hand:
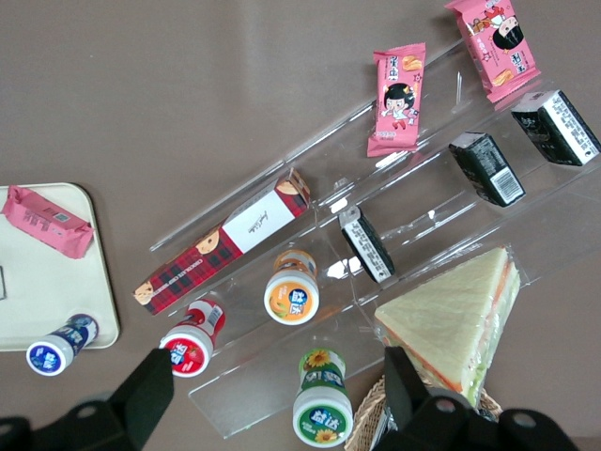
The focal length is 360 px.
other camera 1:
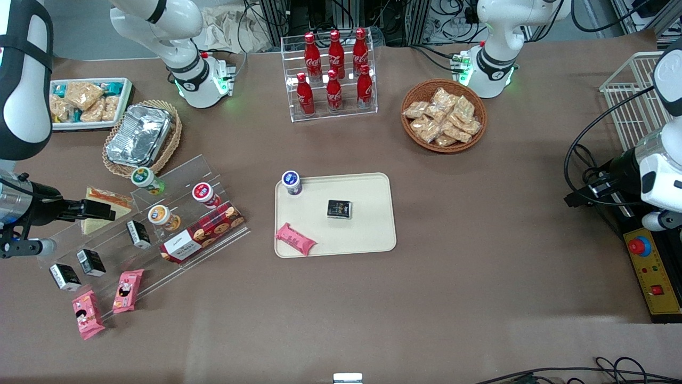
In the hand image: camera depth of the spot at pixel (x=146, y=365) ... 12.2 cm.
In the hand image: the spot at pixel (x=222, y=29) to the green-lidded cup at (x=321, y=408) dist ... 45.0 cm.
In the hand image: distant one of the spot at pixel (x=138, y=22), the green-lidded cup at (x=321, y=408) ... The spot at pixel (x=138, y=22).
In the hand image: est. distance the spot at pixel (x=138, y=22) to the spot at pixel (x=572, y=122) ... 50.5 cm.
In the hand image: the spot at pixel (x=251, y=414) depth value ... 43.2 cm.
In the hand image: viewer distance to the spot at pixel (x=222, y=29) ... 45.6 cm.
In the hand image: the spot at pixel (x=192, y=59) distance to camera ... 46.7 cm.
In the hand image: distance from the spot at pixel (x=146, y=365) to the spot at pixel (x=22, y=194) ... 52.3 cm.
